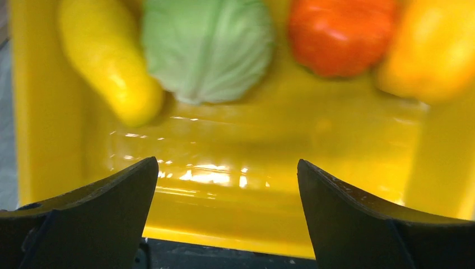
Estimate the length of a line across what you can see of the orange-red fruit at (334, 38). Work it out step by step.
Actual size ≈ 7.1 cm
Edges: (289, 38), (391, 38)
Size in the image = 391 - 289 = 102 px
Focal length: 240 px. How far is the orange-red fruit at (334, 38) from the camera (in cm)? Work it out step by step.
Depth = focal length · actual size / size in the image = 240 · 7.1 / 102 = 16.7 cm
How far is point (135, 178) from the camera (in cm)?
11.7
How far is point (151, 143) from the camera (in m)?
0.252
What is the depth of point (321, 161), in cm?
24.7
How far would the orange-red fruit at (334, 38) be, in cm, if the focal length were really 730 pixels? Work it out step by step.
Depth = focal length · actual size / size in the image = 730 · 7.1 / 102 = 50.8 cm
